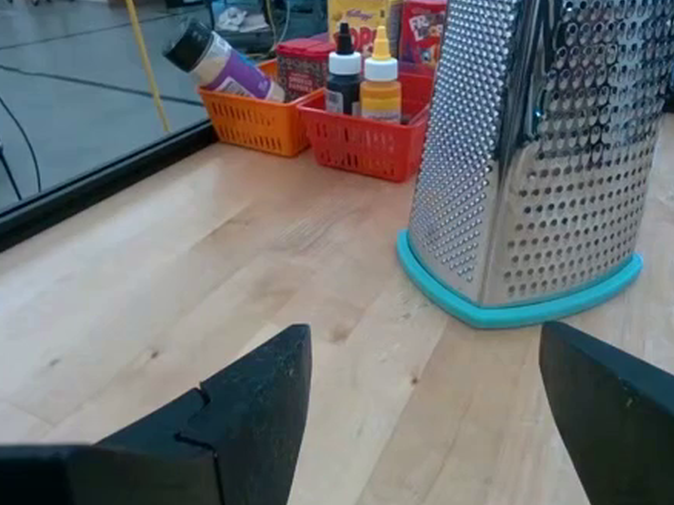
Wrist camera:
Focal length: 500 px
In this image, the grater at [562, 40] sits on the gripper's right.
The fingertips will meet the yellow bottle at [380, 99] after a gripper-frame move of 0.8 centimetres left, 3.4 centimetres up and 34.1 centimetres forward.
In the wrist camera image, the vertical offset of the grater at [562, 40] from the gripper's pointing line is 6.9 centimetres up.
Measured along the approach axis, the fingertips are short of the grater at [562, 40] by 14.4 centimetres.
